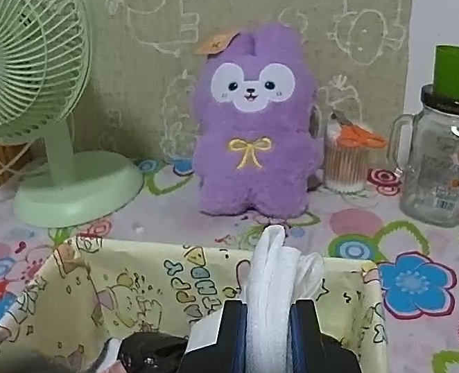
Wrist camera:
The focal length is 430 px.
> How much farther than the folded white cloth seen at <273, 320> is the purple plush seen at <252, 126> from the camera?
Approximately 32.4 centimetres
> What's the range from the camera to the surface at <43, 199>?
Approximately 48.1 centimetres
> Tell me how far into the scene the green desk fan seen at <6, 64> sits, measured from the camera.
Approximately 33.7 centimetres
> How far into the scene is the surface at <442, 210>, counting from the camera?
Approximately 40.5 centimetres
> How distant is the green desk fan seen at <6, 64> from the purple plush seen at <252, 126>?
Approximately 25.1 centimetres
> For my depth test, please say which of the surface at <382, 183> and the surface at <367, 225> is the farther object.
The surface at <382, 183>
